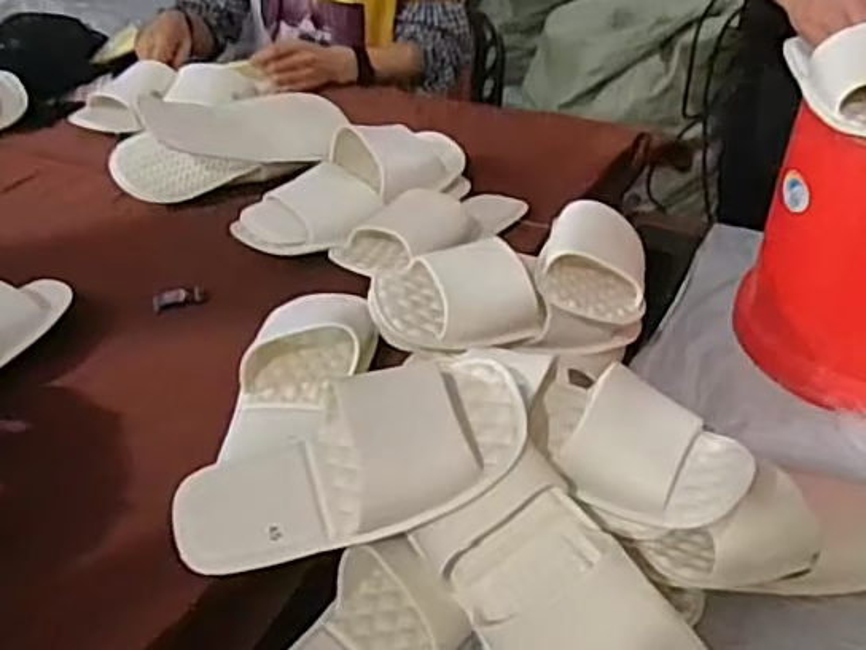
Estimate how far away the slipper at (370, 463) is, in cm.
57.8
